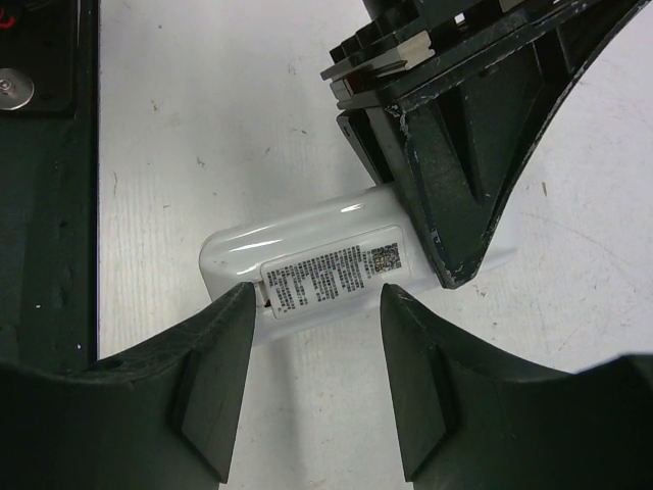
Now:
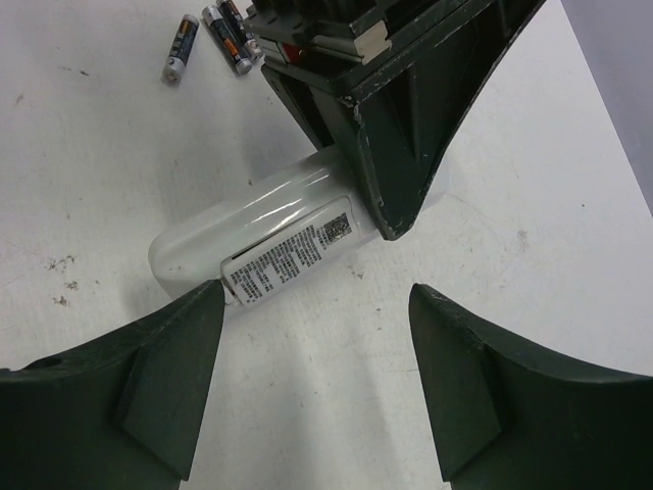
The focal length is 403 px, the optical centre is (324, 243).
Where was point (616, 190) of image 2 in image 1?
out of view
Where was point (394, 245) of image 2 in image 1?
[517, 273]
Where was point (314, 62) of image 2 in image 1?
moved
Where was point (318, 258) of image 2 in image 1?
moved
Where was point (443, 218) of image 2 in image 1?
[569, 255]
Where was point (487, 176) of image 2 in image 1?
[626, 219]
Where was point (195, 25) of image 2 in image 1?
hidden
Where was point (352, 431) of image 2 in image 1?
hidden
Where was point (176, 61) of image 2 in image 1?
hidden
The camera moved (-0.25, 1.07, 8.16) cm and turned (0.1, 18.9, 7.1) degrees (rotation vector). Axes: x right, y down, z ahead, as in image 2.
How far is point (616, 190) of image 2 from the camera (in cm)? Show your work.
Match in image 1: out of view, so can't triangulate
Estimated depth ≈ 44.2 cm
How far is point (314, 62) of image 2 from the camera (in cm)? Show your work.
Match in image 1: it moved, so can't triangulate
Estimated depth ≈ 11.7 cm
